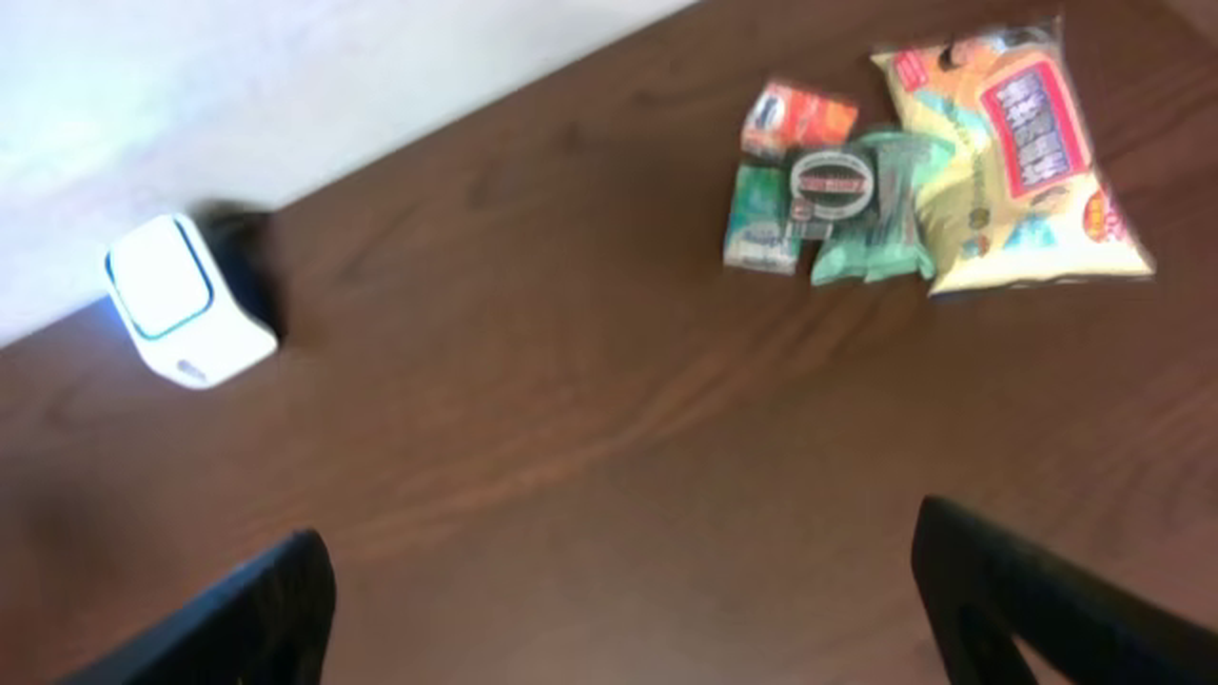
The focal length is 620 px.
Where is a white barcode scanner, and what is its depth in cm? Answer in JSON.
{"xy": [196, 332], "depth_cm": 47.9}
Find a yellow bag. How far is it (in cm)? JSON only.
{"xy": [1021, 217], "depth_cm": 38.4}
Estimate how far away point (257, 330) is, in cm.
49.6
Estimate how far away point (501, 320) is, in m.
0.497
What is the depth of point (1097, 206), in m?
0.369
